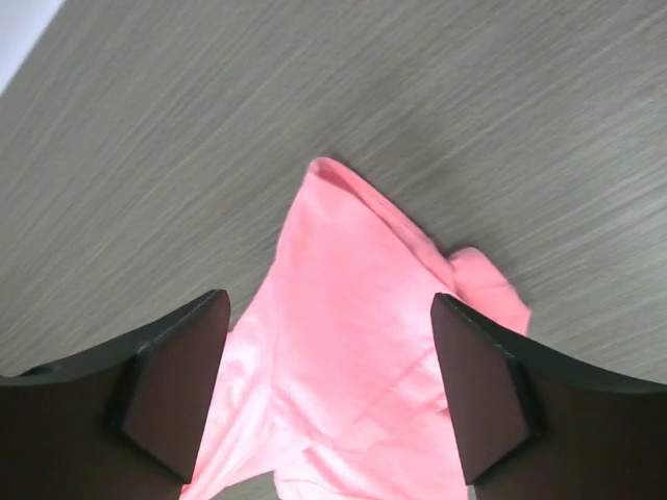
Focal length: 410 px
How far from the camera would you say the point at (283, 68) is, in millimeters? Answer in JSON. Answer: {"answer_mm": 307}
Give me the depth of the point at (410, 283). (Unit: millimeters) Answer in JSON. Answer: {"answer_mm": 290}
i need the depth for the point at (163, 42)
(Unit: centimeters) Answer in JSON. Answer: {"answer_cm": 34.5}
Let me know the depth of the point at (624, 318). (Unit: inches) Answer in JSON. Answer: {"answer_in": 9.7}
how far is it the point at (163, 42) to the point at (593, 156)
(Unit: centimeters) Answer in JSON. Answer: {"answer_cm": 34.1}
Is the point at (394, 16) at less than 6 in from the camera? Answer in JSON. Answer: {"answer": false}
